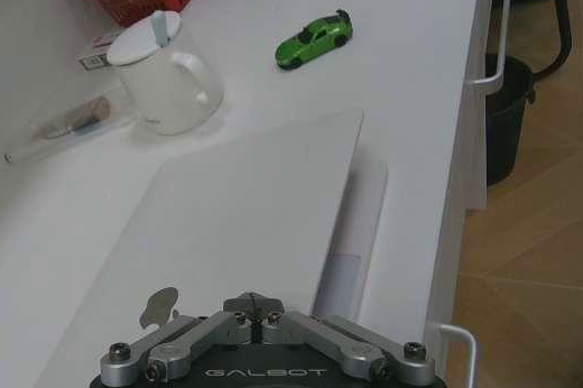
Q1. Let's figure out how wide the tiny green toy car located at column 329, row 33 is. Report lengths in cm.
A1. Something like 3.5cm.

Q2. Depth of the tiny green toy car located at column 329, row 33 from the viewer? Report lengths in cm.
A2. Roughly 44.1cm.

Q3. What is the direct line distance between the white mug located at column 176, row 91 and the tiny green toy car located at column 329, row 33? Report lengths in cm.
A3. About 16.4cm, straight-line.

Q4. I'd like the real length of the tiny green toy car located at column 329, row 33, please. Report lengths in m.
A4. Maybe 0.082m.

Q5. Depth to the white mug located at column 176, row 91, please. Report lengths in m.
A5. Roughly 0.433m.

